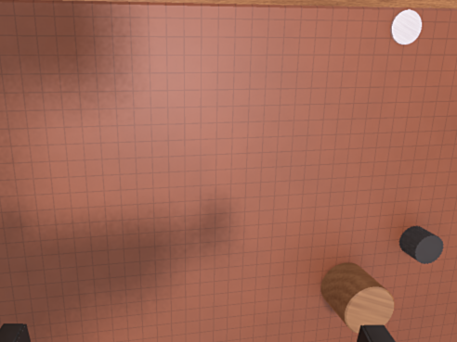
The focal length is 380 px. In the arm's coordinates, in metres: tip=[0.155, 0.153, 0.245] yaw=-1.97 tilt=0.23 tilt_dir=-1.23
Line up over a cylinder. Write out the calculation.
Cylinder: at (357, 297)
Going straight down, the gripper lands at: (154, 183)
Gap right in the image ≈ 0.141 m
Gap up in the image ≈ -0.083 m
Image right, in the arm's axes = (cos(yaw), sin(yaw)) = (cos(-1.97), sin(-1.97)) = (-0.389, -0.921)
Image up, in the arm's axes = (-sin(yaw), cos(yaw)) = (0.921, -0.389)
Move = gap right × image right + gap up × image up = 0.141 × (-0.389, -0.921) + (-0.083) × (0.921, -0.389) = (-0.131, -0.098) m
Target = tip + move = (0.155, 0.153) + (-0.131, -0.098) = (0.024, 0.055) m
Length of the move = √((-0.131)² + (-0.098)²) = 0.164 m
Lined up to begin with (within 0.02 m)? 0.164 ≥ 0.02, so no
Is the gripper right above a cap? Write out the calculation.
Cap: at (421, 245)
Going straight down, the gripper lands at: (154, 183)
Gap right in the image ≈ 0.204 m
Gap up in the image ≈ -0.056 m
Image right, in the arm's axes = (cos(yaw), sin(yaw)) = (cos(-1.97), sin(-1.97)) = (-0.389, -0.921)
Image up, in the arm's axes = (-sin(yaw), cos(yaw)) = (0.921, -0.389)
Move = gap right × image right + gap up × image up = 0.204 × (-0.389, -0.921) + (-0.056) × (0.921, -0.389) = (-0.131, -0.166) m
Target = tip + move = (0.155, 0.153) + (-0.131, -0.166) = (0.024, -0.013) m
Length of the move = √((-0.131)² + (-0.166)²) = 0.211 m
Lined up (within 0.02 m)? 0.211 ≥ 0.02, so no
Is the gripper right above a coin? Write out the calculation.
Coin: at (406, 27)
Going straight down, the gripper lands at: (154, 183)
Gap right in the image ≈ 0.177 m
Gap up in the image ≈ 0.104 m
Image right, in the arm's axes = (cos(yaw), sin(yaw)) = (cos(-1.97), sin(-1.97)) = (-0.389, -0.921)
Image up, in the arm's axes = (-sin(yaw), cos(yaw)) = (0.921, -0.389)
Move = gap right × image right + gap up × image up = 0.177 × (-0.389, -0.921) + 0.104 × (0.921, -0.389) = (0.027, -0.203) m
Target = tip + move = (0.155, 0.153) + (0.027, -0.203) = (0.182, -0.050) m
Length of the move = √(0.027² + (-0.203)²) = 0.205 m
Lined up (within 0.02 m)? 0.205 ≥ 0.02, so no
